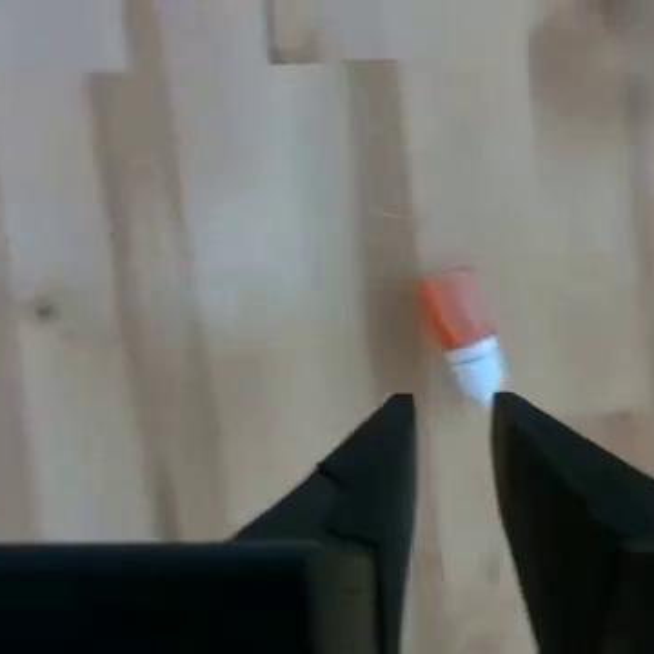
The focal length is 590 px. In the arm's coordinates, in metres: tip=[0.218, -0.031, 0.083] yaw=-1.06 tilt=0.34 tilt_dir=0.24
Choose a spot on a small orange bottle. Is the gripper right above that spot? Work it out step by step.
Small orange bottle: at (458, 324)
Where the gripper would land: (414, 368)
Error right in the picture ≈ 0.013 m
Error up in the picture ≈ 0.017 m
Picture right, in the arm's axes = (cos(yaw), sin(yaw)) = (cos(-1.06), sin(-1.06)) = (0.489, -0.872)
Picture up, in the arm's axes = (-sin(yaw), cos(yaw)) = (0.872, 0.489)
Move = error right · picture right + error up · picture up = 0.013 · (0.489, -0.872) + 0.017 · (0.872, 0.489) = (0.021, -0.003) m
New position = tip + move = (0.218, -0.031) + (0.021, -0.003) = (0.239, -0.034) m
Distance to move = √(0.021² + (-0.003)²) = 0.021 m
Lined up (within 0.02 m)? 0.021 ≥ 0.02, so no
